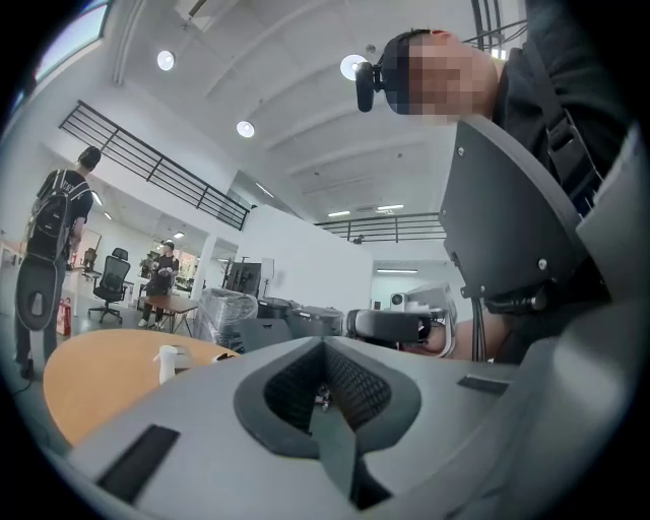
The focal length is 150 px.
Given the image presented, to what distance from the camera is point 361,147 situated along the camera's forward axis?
552.7cm

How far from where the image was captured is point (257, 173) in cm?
647.4

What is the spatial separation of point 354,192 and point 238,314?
8197mm

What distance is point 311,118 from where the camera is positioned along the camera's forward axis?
4.650 metres

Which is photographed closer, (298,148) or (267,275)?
(267,275)

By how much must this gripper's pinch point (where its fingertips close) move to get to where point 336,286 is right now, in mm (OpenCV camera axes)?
(266, 623, 3295)

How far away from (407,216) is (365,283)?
11.947 ft

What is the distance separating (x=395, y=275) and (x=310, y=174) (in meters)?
6.518

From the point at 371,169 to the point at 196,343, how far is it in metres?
8.085

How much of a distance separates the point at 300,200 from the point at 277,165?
2.516 m

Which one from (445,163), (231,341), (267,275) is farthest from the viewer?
(445,163)

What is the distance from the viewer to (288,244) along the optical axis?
4469 mm

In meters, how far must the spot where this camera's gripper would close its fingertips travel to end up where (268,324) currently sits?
1.854

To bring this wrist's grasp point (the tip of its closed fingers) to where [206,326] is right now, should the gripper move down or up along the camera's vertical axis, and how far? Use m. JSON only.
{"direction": "down", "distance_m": 0.923}

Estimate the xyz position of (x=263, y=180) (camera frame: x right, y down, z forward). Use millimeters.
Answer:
(-3039, -3840, 6845)

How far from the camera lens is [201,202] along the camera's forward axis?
4.496 metres

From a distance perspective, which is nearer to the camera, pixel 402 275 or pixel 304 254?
pixel 304 254

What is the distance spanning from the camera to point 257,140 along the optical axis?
5671 mm

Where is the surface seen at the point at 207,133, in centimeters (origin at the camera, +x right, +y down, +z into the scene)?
(-460.4, -488.3, 411.5)

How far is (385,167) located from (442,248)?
4431 mm

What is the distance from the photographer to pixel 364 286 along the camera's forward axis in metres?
3.135

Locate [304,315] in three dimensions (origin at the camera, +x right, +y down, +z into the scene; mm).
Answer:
(-309, 887, 2220)

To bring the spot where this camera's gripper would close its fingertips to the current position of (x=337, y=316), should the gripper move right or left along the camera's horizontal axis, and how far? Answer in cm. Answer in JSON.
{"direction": "right", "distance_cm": 20.2}

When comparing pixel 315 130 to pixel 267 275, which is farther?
pixel 315 130

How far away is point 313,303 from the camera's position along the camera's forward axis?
3.527 meters

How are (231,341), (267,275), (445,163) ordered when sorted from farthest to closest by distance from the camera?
(445,163), (267,275), (231,341)

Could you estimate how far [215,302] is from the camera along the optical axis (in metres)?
1.808
